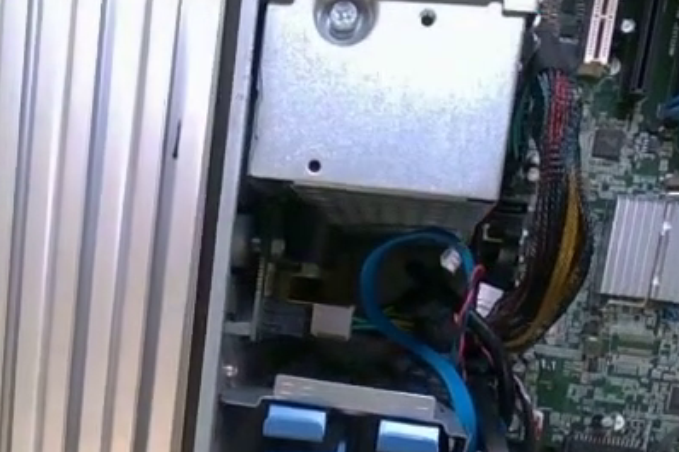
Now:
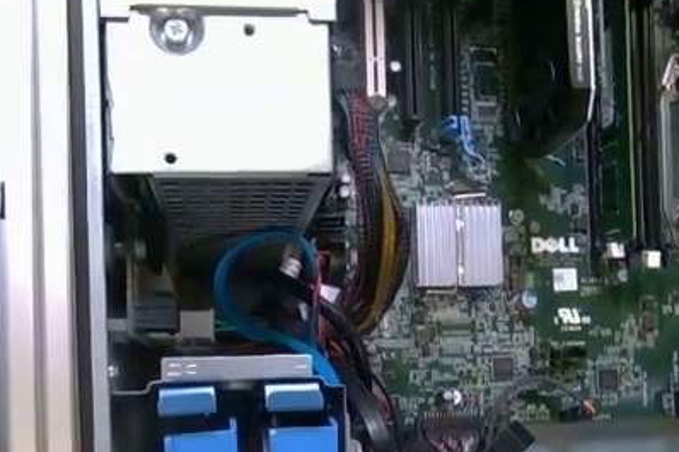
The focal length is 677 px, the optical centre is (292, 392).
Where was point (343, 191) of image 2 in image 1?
[532, 174]
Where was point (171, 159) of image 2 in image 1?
[315, 166]
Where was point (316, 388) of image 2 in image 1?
[434, 434]
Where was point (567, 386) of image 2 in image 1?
out of view
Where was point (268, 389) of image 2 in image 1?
[383, 426]
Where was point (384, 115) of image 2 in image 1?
[602, 84]
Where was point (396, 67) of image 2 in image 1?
[628, 27]
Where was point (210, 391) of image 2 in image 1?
[321, 418]
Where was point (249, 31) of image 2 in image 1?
[429, 21]
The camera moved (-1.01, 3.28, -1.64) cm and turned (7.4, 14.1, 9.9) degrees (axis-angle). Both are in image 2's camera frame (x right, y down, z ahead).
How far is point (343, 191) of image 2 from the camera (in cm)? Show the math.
In image 1: (532, 174)
Lens distortion: small
With the camera's turn undone = (532, 174) rotated by (-7.4, -14.1, -9.9) degrees = (322, 254)
Shift in y = 254 - 191 = 63 px
Pixels from centre = 254 - 392 = -138 px
Depth = (focal length · move down - pixels from centre · move ahead) / shift = (677 · 3.28 - (-138) · (-1.64)) / 63 = (2220.56 - 226.32) / 63 = 1994.24 / 63 = 31.7 cm
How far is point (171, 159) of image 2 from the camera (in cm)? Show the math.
In image 1: (315, 166)
Lens distortion: small
With the camera's turn undone = (315, 166) rotated by (-7.4, -14.1, -9.9) degrees = (117, 269)
Shift in y = 269 - 159 = 110 px
Pixels from centre = 269 - 392 = -123 px
Depth = (focal length · move down - pixels from centre · move ahead) / shift = (677 · 3.28 - (-123) · (-1.64)) / 110 = (2220.56 - 201.72) / 110 = 2018.84 / 110 = 18.4 cm
